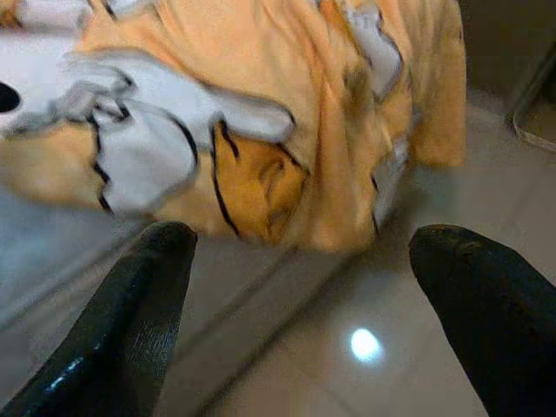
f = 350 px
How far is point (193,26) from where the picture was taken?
Around 40.9cm.
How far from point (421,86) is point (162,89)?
43.0cm
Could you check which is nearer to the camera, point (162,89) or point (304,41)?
Point (162,89) is in front.
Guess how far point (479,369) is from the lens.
7.6cm or so.
